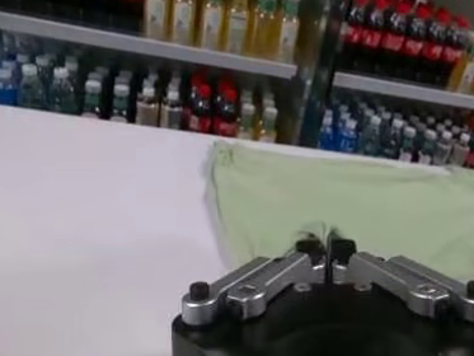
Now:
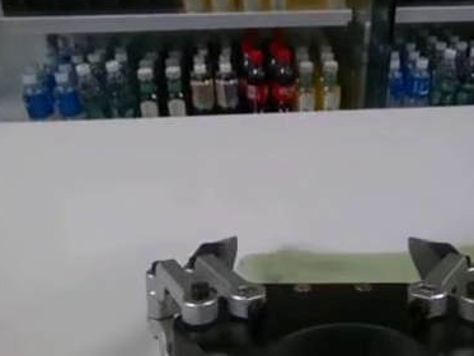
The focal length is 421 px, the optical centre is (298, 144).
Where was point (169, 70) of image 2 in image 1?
[118, 87]
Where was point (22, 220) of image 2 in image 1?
[3, 179]
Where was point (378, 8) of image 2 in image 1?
[319, 69]
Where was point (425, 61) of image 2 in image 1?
[353, 123]
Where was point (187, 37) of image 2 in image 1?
[140, 60]
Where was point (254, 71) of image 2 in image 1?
[200, 104]
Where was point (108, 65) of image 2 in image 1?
[56, 71]
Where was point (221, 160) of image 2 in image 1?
[178, 162]
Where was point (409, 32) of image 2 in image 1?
[344, 95]
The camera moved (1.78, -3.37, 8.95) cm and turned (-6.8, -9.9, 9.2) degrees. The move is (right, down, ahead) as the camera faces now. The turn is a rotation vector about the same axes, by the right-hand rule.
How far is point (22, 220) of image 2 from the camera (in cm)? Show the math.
In image 1: (3, 179)
Lens distortion: small
Corrected for the turn = (3, 179) rotated by (6.8, 9.9, -9.2) degrees = (107, 165)
Shift in x = 107 − 22 = 85 px
Pixels from centre = 107 − 298 = -191 px
Depth = (focal length × move right − pixels from centre × move ahead) ÷ shift = (421 × 1.78 − (-191) × 8.95) ÷ 85 = (749.38 − (-1709.45)) ÷ 85 = 2458.83 ÷ 85 = 28.9 cm
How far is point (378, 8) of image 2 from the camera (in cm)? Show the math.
In image 1: (319, 69)
Lens distortion: small
Corrected for the turn = (319, 69) rotated by (6.8, 9.9, -9.2) degrees = (378, 5)
Shift in y = 5 − 8 = -3 px, too small to triangulate
Depth by eye ≈ 101.0 cm
